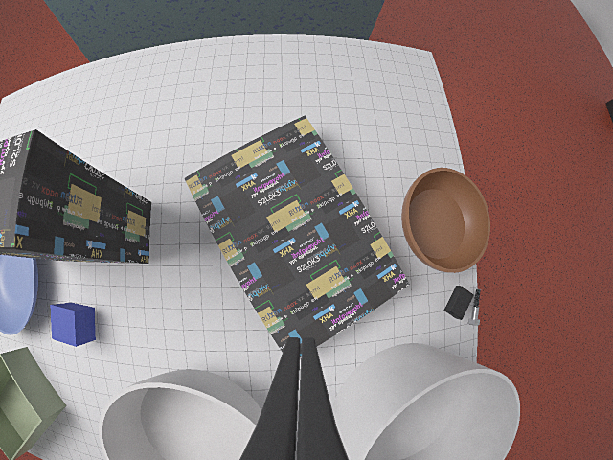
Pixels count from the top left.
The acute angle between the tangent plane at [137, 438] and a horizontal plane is 78°.
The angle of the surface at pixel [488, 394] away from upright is 0°.
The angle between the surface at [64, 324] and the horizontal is 0°.
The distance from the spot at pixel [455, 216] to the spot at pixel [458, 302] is 9.4 centimeters.
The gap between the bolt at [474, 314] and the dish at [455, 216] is 3.8 centimeters.
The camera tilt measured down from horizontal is 80°.
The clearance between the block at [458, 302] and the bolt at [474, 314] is 0.6 centimeters.
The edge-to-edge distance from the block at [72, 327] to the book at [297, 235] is 16.0 centimeters.
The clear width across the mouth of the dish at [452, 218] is 9.9 centimeters.
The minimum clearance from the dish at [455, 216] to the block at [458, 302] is 2.1 centimeters.
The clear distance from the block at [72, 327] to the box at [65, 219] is 4.5 centimeters.
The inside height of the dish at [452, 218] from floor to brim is 2.8 centimeters.
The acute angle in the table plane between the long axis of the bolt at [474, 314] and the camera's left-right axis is 82°.
